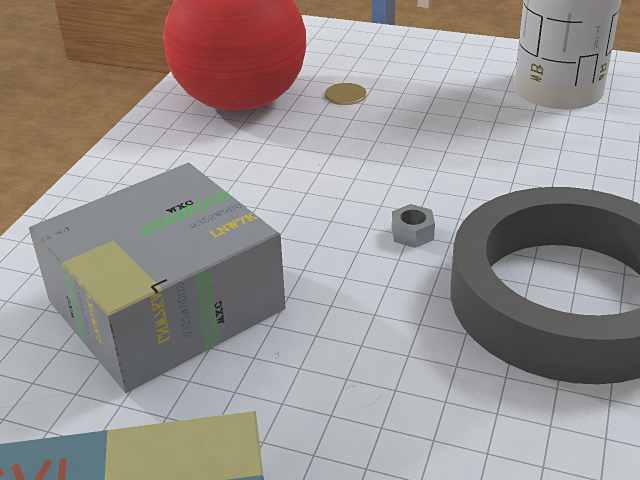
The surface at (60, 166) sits 87.2 inches from the camera.
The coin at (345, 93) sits 21.3 inches from the camera.
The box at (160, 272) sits 13.5 inches from the camera.
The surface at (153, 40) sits 100.6 inches from the camera.
